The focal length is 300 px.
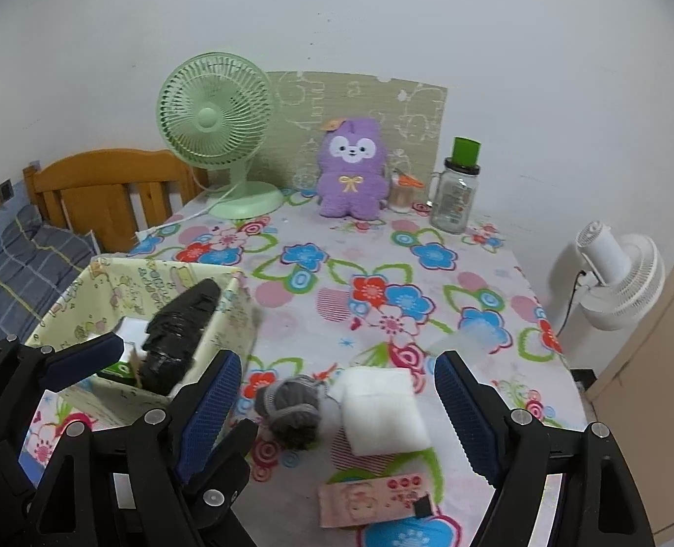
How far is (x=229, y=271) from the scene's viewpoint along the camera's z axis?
27.5cm

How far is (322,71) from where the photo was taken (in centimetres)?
54.5

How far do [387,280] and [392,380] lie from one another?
0.186 metres

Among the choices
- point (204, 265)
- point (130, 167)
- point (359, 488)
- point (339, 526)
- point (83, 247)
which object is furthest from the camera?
point (83, 247)

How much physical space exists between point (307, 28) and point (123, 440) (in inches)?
27.95

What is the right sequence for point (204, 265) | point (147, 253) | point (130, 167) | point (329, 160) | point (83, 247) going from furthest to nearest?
point (83, 247) → point (130, 167) → point (329, 160) → point (147, 253) → point (204, 265)

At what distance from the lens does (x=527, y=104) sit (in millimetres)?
508

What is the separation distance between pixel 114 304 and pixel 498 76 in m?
0.804

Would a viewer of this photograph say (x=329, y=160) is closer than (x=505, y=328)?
No

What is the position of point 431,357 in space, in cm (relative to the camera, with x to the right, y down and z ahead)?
(10.7, 9.5, 32.3)

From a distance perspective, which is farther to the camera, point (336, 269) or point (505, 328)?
point (336, 269)

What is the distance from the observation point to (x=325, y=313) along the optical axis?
1.225 ft

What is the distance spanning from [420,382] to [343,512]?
0.159 meters

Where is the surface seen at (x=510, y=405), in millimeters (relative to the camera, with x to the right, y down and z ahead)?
(189, 143, 268)

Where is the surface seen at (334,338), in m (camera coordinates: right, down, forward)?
(-0.003, 0.074, 0.342)

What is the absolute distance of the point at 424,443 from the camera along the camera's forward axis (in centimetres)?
22.8

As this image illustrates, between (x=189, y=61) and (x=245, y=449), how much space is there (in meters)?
0.525

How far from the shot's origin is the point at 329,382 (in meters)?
0.293

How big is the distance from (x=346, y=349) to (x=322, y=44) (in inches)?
23.57

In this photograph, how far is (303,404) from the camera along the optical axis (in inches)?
9.15

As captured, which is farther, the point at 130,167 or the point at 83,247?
the point at 83,247

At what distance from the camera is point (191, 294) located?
0.218 metres

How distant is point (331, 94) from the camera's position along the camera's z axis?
0.574 meters
